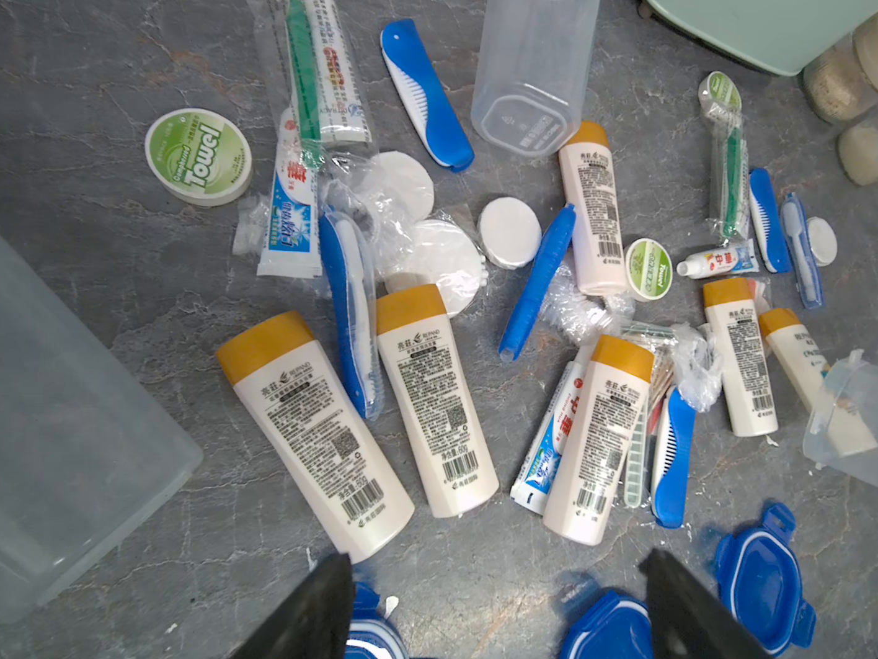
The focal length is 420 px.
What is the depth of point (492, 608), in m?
0.245
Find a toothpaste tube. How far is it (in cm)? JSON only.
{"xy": [535, 478], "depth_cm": 26.2}
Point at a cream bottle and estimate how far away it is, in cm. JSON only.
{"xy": [274, 362], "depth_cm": 19.8}
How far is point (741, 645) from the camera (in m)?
0.064
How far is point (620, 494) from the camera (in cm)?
28.3
